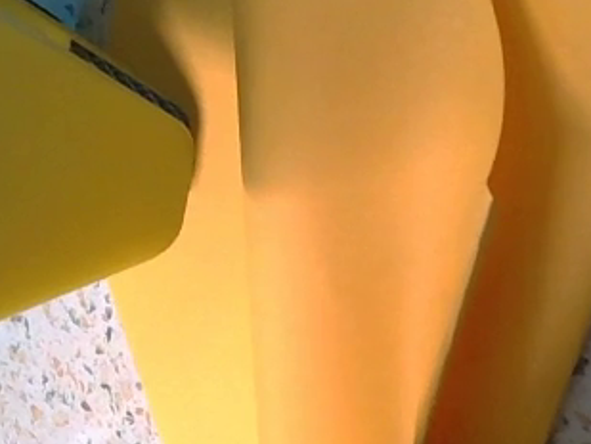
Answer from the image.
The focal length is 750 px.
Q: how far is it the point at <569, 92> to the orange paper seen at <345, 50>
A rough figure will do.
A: 3 centimetres
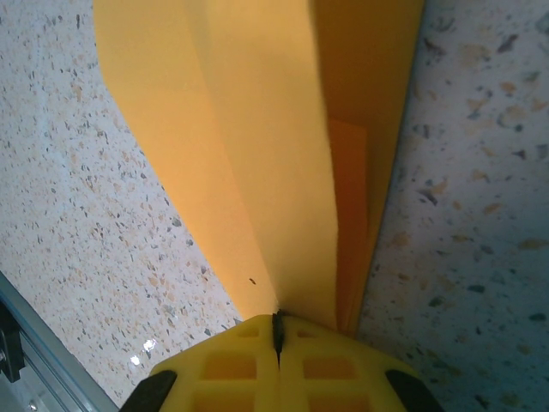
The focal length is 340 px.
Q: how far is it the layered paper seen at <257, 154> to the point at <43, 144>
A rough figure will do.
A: 13 centimetres
